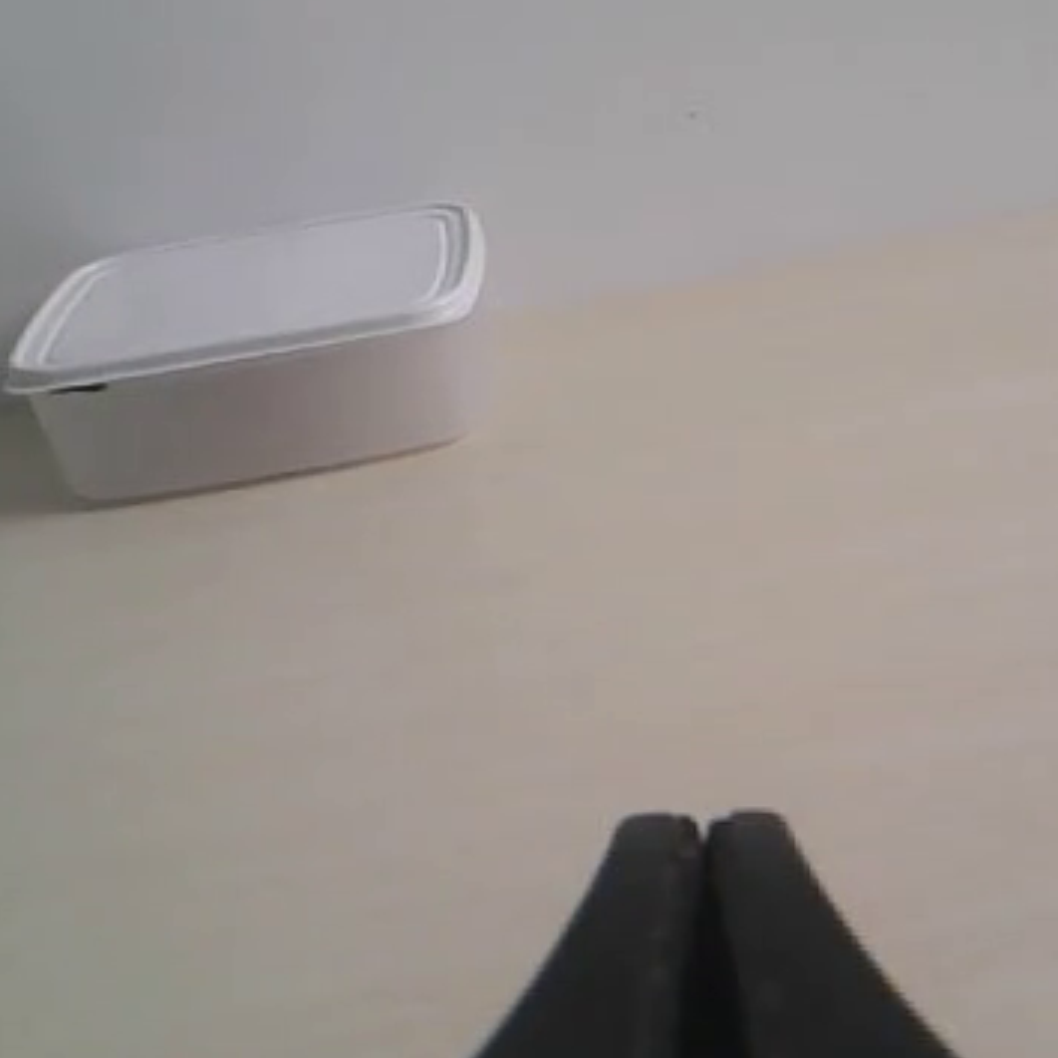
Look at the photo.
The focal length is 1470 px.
The longest measurement of the white container at pixel (303, 345) is around 7 inches.
